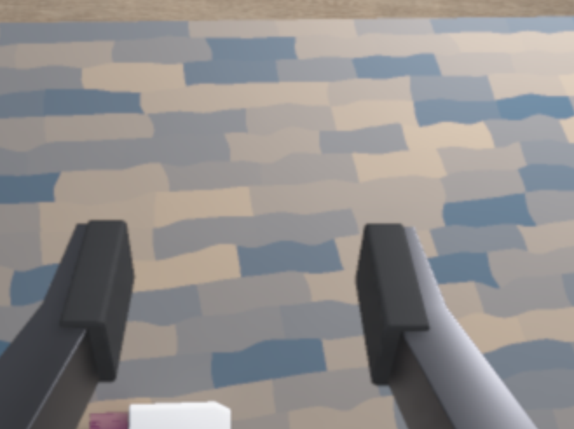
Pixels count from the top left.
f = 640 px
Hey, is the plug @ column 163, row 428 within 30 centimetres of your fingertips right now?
Yep.

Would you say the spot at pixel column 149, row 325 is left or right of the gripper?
Left.

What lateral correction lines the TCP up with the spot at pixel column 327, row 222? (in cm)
3.9 centimetres to the right.

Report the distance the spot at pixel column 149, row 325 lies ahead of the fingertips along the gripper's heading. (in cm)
7.0 centimetres.

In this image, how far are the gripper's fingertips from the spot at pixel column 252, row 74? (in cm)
20.8 centimetres.

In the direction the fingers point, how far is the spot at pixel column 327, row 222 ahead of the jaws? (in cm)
12.3 centimetres.

